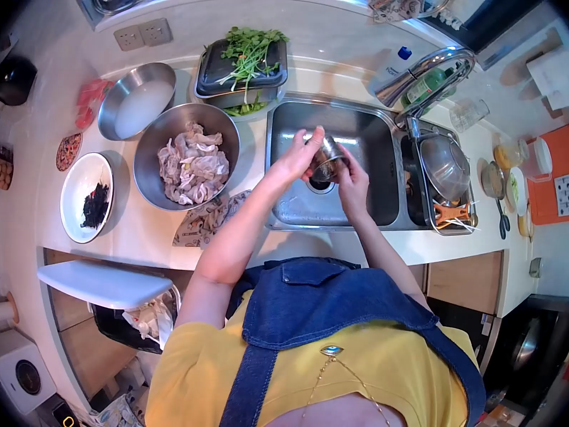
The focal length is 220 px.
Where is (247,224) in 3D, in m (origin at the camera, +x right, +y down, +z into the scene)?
(-0.055, 0.016, 0.321)

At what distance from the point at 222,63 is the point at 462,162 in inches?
30.12

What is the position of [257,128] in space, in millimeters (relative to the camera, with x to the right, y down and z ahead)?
(-69, -217, 529)

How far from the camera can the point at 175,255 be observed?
0.46 metres

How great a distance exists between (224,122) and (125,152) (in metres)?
0.31

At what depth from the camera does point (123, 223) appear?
1.472 feet

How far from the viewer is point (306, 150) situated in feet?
1.06

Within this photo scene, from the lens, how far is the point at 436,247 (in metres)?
0.55

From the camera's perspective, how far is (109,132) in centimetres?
39.5

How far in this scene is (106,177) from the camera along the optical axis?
0.45 metres

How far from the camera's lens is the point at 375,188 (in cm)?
71.3

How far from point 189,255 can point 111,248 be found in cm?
23.9

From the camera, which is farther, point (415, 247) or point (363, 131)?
point (363, 131)

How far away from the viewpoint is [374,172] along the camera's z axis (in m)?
0.72

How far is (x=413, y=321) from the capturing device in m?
0.20

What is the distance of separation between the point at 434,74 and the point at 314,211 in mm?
620

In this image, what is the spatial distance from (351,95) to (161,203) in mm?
596

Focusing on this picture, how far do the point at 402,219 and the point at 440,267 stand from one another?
36.11 inches

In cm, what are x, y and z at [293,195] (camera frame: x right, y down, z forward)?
(2.9, -6.3, 74.5)
